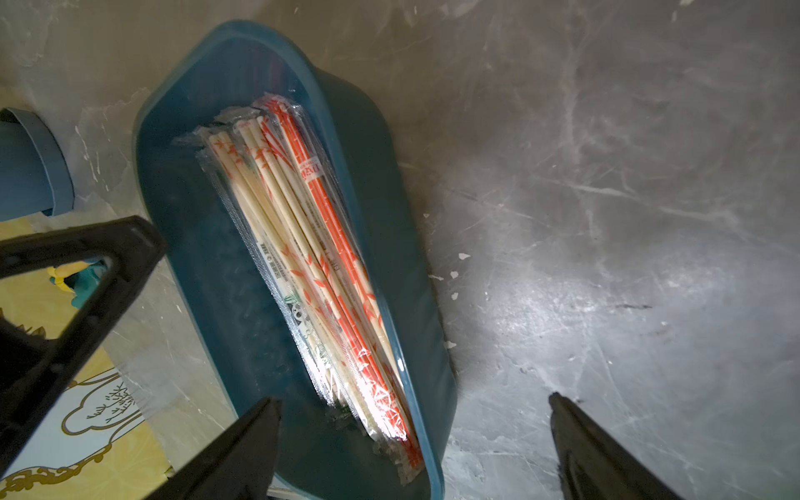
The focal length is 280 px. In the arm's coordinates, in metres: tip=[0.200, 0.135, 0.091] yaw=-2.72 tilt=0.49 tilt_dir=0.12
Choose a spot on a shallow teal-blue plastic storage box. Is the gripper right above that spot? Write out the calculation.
Shallow teal-blue plastic storage box: pixel (265, 360)
Going straight down, the gripper lands at: (471, 297)
Error right in the picture ≈ -0.157 m
Error up in the picture ≈ -0.076 m
Picture right, in the arm's axes = (cos(yaw), sin(yaw)) = (cos(-2.72), sin(-2.72)) = (-0.912, -0.409)
Picture up, in the arm's axes = (-sin(yaw), cos(yaw)) = (0.409, -0.912)
Move = error right × picture right + error up × picture up = -0.157 × (-0.912, -0.409) + (-0.076) × (0.409, -0.912) = (0.112, 0.134) m
Target = tip + move = (0.200, 0.135) + (0.112, 0.134) = (0.312, 0.269) m
Length of the move = √(0.112² + 0.134²) = 0.175 m
Lined up (within 0.02 m)? 0.175 ≥ 0.02, so no
